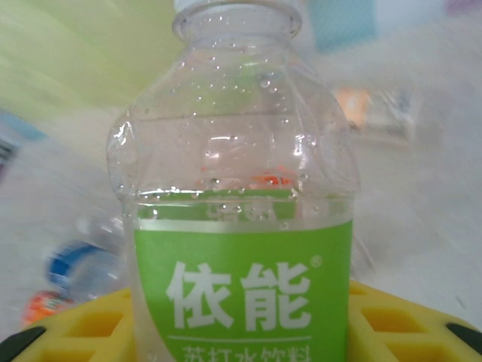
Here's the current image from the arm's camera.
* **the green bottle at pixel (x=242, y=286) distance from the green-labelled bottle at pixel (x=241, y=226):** 1.1 centimetres
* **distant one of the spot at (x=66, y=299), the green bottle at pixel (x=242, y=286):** The spot at (x=66, y=299)
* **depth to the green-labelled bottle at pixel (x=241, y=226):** 5.3 centimetres
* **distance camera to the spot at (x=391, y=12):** 40.7 centimetres
